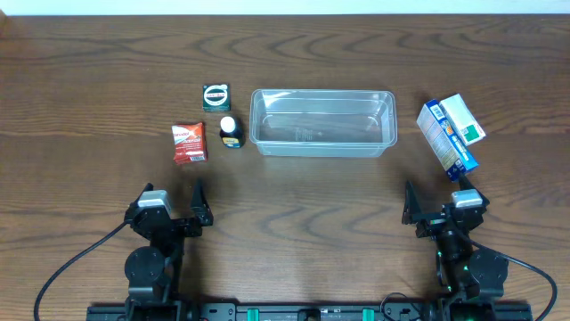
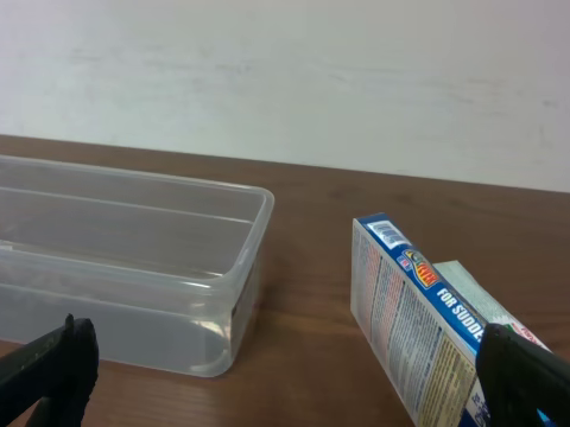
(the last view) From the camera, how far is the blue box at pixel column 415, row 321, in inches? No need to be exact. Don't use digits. nine inches
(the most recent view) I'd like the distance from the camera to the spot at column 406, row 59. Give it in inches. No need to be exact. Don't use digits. twenty inches
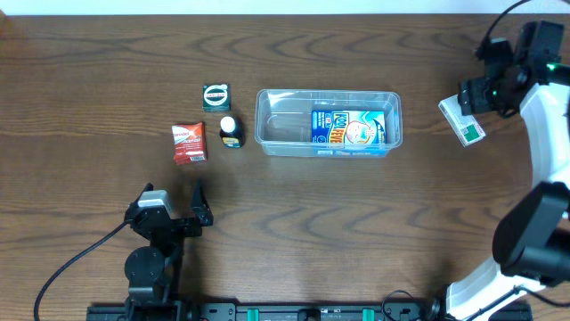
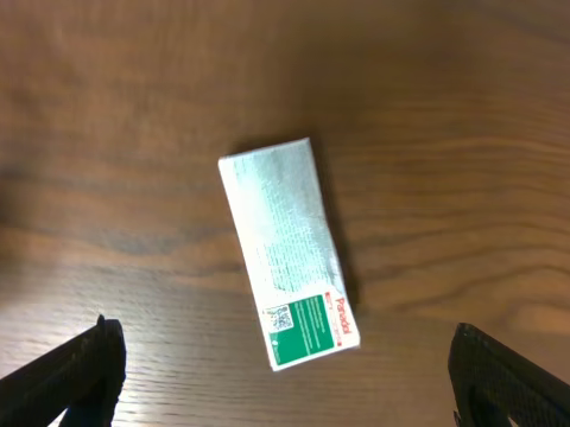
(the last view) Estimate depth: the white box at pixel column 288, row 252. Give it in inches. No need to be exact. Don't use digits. eight inches
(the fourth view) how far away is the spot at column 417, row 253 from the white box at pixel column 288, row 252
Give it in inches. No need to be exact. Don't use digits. four inches
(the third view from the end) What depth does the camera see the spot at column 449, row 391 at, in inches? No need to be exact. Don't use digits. eight inches
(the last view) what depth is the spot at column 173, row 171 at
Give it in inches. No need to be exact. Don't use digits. nine inches
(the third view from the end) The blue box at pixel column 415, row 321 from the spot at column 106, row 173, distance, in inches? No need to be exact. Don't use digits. eleven inches
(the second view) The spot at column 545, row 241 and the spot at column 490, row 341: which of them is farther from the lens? the spot at column 545, row 241
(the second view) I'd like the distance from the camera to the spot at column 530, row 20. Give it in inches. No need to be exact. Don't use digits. nineteen inches
